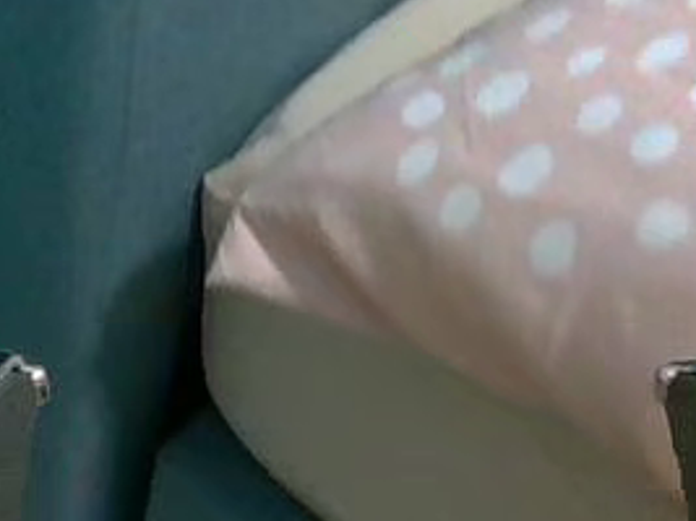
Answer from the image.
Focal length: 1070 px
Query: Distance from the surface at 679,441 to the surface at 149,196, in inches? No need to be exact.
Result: 15 in
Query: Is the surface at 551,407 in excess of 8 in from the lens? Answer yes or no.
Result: Yes
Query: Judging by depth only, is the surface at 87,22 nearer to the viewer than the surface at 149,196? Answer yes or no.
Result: Yes
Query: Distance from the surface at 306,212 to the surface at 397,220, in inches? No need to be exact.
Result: 2 in
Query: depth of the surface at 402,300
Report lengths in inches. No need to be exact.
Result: 15 in
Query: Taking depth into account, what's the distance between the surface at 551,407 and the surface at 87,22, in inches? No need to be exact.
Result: 8 in
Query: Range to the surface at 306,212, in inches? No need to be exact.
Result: 16 in
